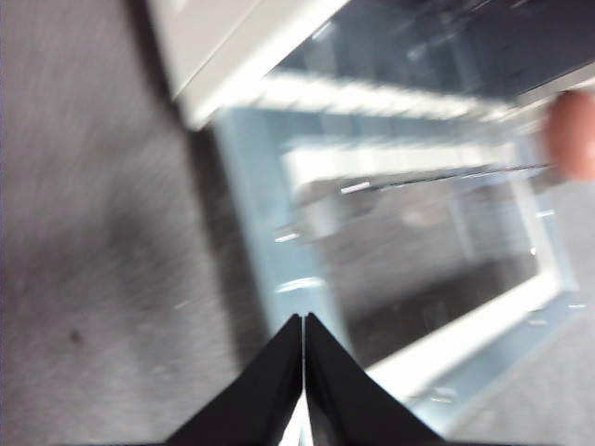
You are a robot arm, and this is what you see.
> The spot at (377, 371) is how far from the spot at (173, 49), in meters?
0.162 m
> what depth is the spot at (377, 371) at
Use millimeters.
191 mm
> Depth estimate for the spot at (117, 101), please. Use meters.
0.192 m
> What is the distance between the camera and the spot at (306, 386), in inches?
4.3 in
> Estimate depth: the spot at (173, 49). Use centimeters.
17.0 cm
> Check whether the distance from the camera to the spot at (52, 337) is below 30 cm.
yes
